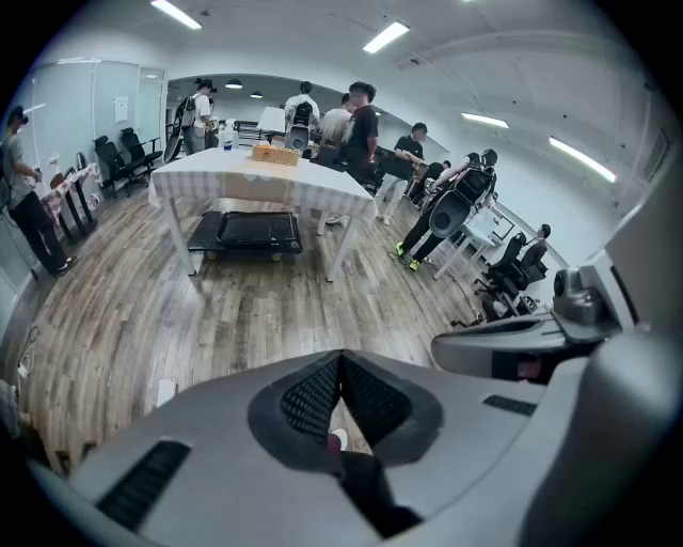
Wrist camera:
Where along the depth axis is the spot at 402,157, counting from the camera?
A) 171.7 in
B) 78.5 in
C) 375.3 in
B)
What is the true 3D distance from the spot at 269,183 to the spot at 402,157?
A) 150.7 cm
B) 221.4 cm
B)
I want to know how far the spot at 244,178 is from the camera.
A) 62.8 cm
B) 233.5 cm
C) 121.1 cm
A)
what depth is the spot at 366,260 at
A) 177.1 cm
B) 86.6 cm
A)
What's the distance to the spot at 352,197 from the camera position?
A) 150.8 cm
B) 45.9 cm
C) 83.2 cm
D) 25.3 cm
C)
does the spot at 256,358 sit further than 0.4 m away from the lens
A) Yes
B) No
A)
